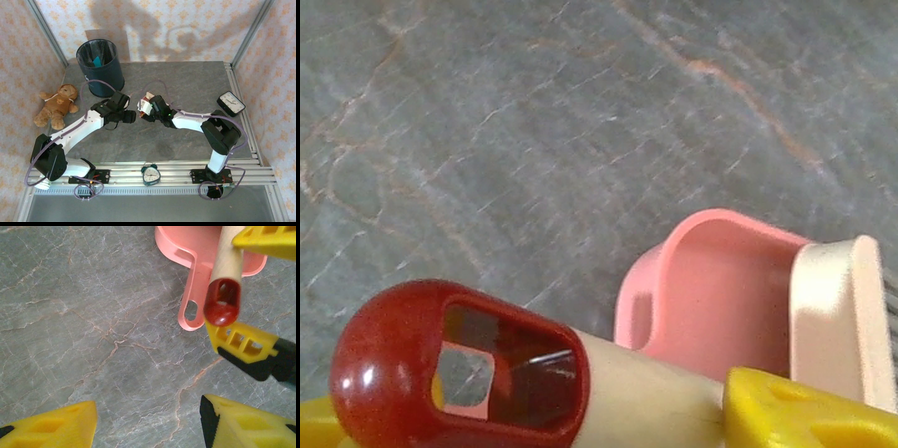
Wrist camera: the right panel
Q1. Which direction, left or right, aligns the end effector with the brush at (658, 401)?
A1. I'm going with right.

